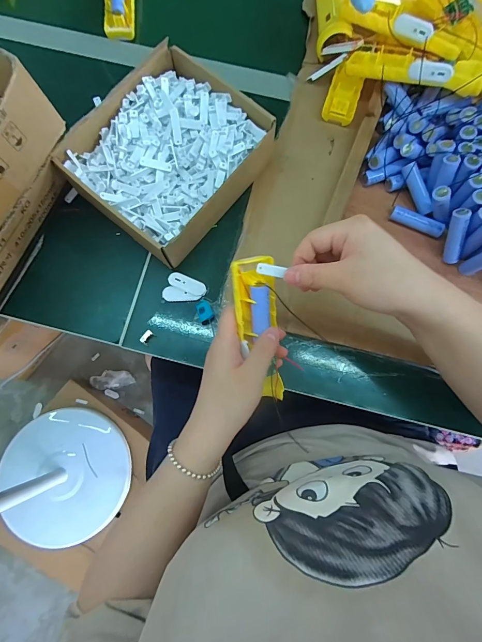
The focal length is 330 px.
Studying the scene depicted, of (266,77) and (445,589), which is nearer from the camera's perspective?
(445,589)

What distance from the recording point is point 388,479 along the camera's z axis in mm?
267

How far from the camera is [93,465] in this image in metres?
0.951

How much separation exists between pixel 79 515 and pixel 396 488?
0.942m

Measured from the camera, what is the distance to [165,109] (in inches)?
15.59

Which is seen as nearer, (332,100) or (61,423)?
(332,100)

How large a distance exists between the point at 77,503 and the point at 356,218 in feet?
3.362

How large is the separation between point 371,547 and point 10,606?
126.6 cm

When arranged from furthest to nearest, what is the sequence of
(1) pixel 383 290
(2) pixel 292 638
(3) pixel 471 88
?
(3) pixel 471 88 > (1) pixel 383 290 > (2) pixel 292 638

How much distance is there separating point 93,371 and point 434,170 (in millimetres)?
1066

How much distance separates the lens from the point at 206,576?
23.3cm

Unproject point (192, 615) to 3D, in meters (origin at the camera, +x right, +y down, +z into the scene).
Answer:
(-0.031, 0.190, 0.213)

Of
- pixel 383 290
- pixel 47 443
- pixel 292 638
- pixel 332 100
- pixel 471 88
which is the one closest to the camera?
pixel 292 638

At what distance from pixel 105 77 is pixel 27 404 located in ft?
3.339

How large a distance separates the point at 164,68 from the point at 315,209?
26.2cm

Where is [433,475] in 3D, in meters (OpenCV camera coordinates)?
(0.155, 0.125, 0.266)

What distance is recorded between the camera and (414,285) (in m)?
0.262

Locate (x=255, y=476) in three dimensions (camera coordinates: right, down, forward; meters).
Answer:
(0.017, 0.182, 0.386)

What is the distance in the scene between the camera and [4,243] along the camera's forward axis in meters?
0.355

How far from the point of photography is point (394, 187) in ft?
1.394

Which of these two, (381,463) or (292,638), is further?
(381,463)

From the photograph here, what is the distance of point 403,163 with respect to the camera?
41.5 centimetres

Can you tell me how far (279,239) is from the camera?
430 millimetres
